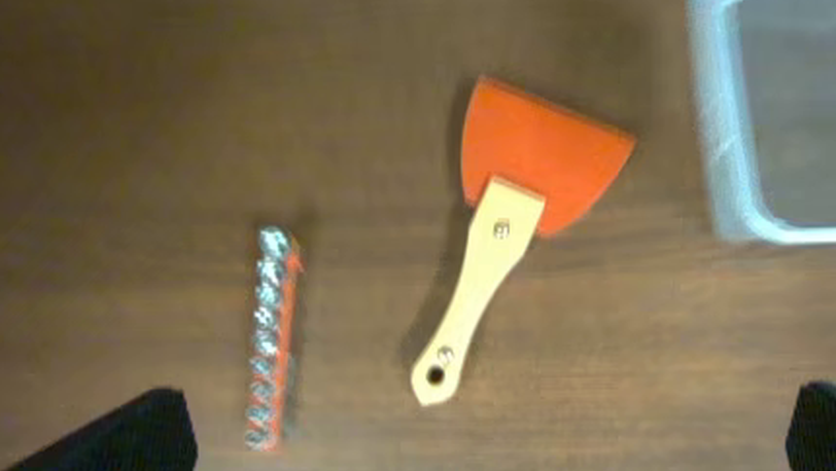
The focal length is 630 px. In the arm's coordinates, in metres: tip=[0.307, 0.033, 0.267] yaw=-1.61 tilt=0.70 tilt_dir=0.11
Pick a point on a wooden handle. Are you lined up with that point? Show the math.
Wooden handle: at (500, 232)
Spot straight below the gripper: (549, 367)
Error right in the picture ≈ -0.026 m
Error up in the picture ≈ 0.073 m
Picture right, in the arm's axes = (cos(yaw), sin(yaw)) = (cos(-1.61), sin(-1.61)) = (-0.039, -0.999)
Picture up, in the arm's axes = (-sin(yaw), cos(yaw)) = (0.999, -0.039)
Move = error right × picture right + error up × picture up = -0.026 × (-0.039, -0.999) + 0.073 × (0.999, -0.039) = (0.074, 0.023) m
Goal = tip + move = (0.307, 0.033) + (0.074, 0.023) = (0.381, 0.056) m
Distance to move = √(0.074² + 0.023²) = 0.077 m
Lined up (within 0.02 m)? 0.077 ≥ 0.02, so no
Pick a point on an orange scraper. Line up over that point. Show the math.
Orange scraper: at (543, 156)
Spot straight below the gripper: (549, 367)
Error right in the picture ≈ -0.003 m
Error up in the picture ≈ 0.117 m
Picture right, in the arm's axes = (cos(yaw), sin(yaw)) = (cos(-1.61), sin(-1.61)) = (-0.039, -0.999)
Picture up, in the arm's axes = (-sin(yaw), cos(yaw)) = (0.999, -0.039)
Move = error right × picture right + error up × picture up = -0.003 × (-0.039, -0.999) + 0.117 × (0.999, -0.039) = (0.117, -0.002) m
Goal = tip + move = (0.307, 0.033) + (0.117, -0.002) = (0.424, 0.031) m
Distance to move = √(0.117² + (-0.002)²) = 0.117 m
Lined up to begin with (within 0.02 m)? 0.117 ≥ 0.02, so no
